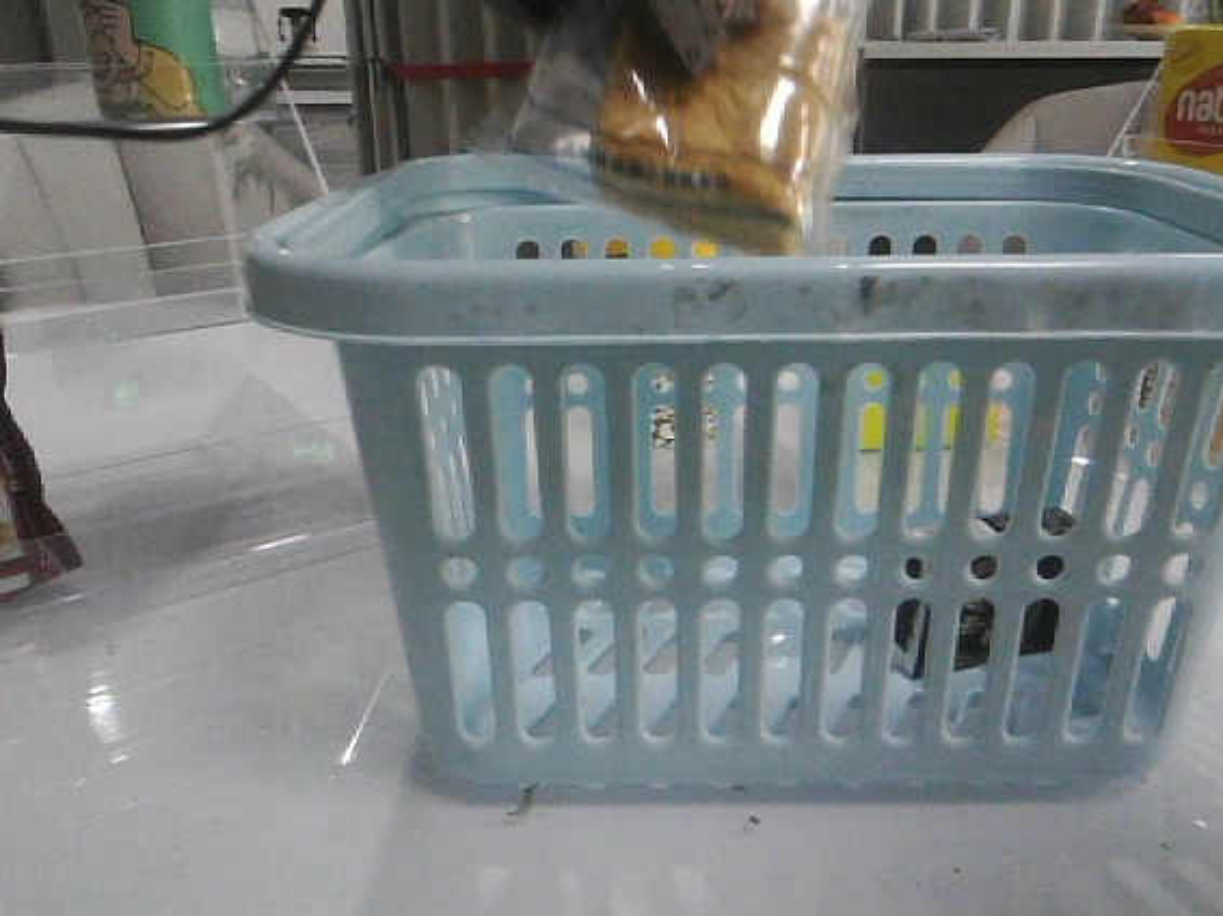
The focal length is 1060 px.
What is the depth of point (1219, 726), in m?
0.390
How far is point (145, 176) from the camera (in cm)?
161.6
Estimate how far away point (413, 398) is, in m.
0.285
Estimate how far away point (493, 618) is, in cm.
31.6
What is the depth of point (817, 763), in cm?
34.1
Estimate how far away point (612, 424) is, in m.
0.289
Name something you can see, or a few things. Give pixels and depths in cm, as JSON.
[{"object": "grey sofa chair", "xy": [1094, 119], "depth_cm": 162.5}, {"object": "green yellow cartoon can", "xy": [150, 61], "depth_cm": 57.1}]
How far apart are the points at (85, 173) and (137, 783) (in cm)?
149.4
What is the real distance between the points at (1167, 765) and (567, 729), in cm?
20.9
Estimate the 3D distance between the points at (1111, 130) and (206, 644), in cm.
162.2
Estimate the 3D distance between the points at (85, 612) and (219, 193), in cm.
135.9
